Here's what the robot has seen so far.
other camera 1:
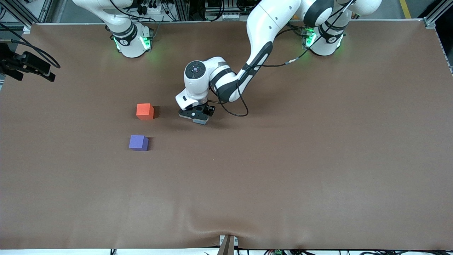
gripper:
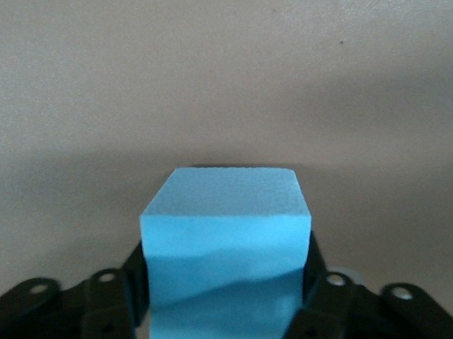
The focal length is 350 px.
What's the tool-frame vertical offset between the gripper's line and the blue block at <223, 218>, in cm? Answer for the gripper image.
Up: 3.5 cm
